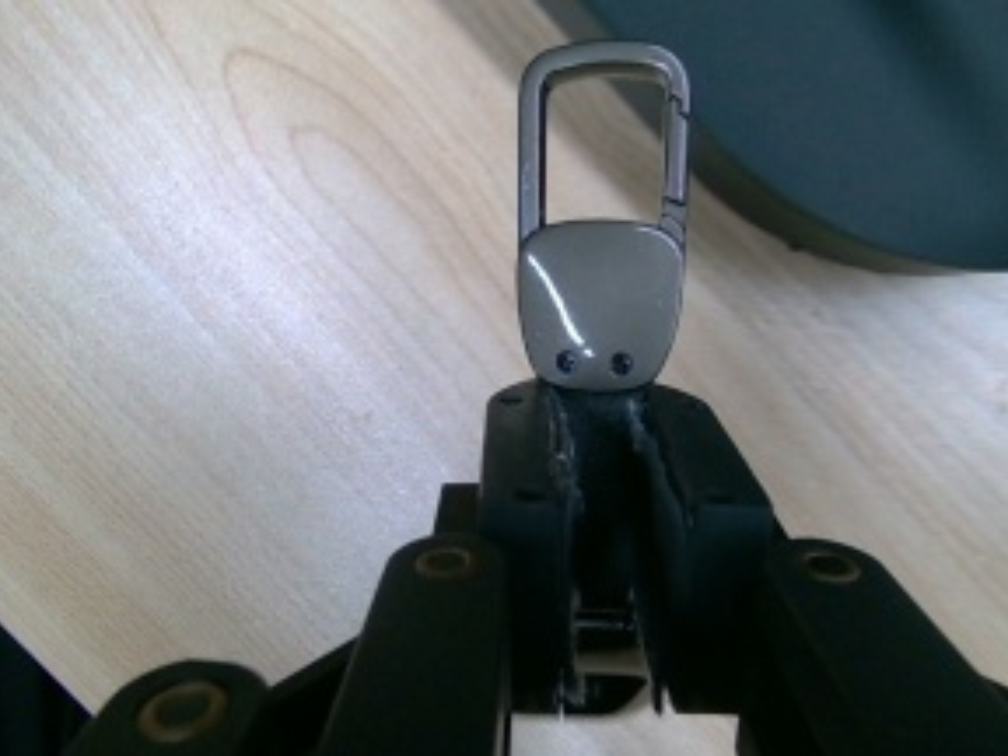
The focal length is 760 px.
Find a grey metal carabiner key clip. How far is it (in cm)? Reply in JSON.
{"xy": [600, 267], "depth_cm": 7.7}
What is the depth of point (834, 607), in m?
0.066
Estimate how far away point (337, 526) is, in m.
0.180
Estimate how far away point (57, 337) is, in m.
0.177
